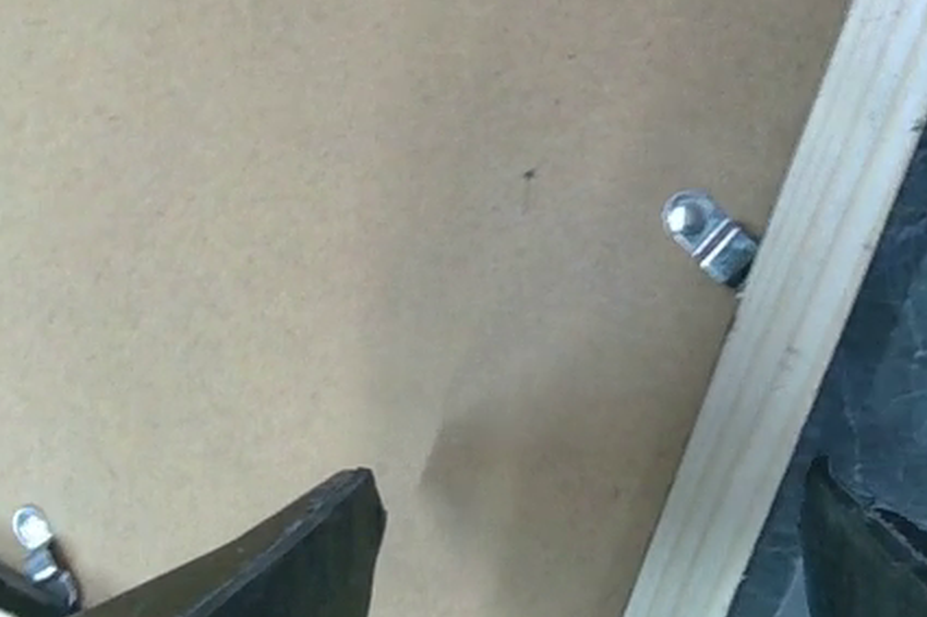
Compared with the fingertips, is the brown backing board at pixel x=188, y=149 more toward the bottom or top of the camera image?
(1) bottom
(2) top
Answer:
(2)
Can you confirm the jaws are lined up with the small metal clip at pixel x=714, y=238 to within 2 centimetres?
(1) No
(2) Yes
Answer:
(1)
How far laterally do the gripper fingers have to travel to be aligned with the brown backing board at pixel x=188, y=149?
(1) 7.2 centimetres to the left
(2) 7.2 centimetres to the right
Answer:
(1)
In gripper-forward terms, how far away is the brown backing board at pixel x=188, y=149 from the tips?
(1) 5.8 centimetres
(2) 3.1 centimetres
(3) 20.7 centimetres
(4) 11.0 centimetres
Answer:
(1)
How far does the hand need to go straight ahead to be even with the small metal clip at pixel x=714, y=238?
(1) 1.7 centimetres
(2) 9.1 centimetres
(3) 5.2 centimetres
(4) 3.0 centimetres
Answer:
(4)
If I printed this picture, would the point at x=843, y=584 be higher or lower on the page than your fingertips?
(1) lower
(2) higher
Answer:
(1)
